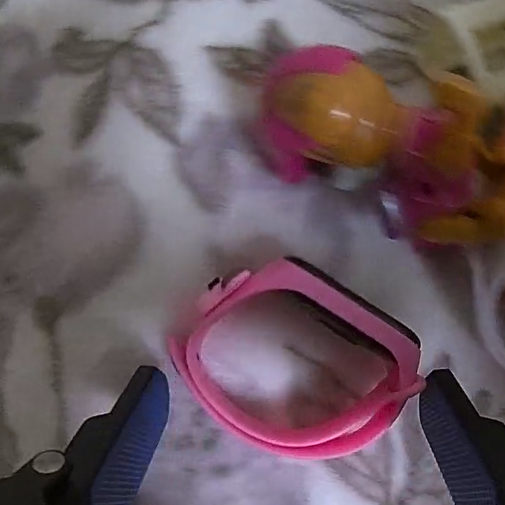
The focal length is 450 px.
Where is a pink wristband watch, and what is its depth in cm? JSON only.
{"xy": [344, 311], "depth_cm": 10.8}
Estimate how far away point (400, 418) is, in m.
0.129
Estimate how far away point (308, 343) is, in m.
0.126
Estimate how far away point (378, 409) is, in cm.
11.2
